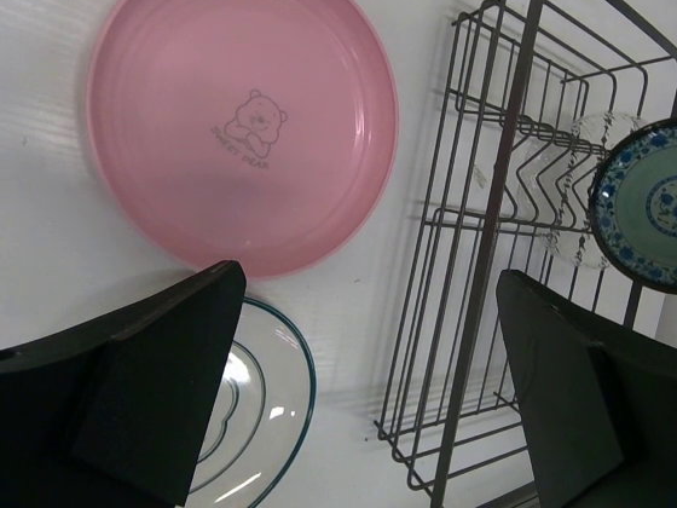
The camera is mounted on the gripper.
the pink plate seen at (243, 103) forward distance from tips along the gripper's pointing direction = 16.3 centimetres
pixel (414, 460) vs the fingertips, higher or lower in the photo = Lower
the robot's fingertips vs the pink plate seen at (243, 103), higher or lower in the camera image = Lower
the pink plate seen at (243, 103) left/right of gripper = Left
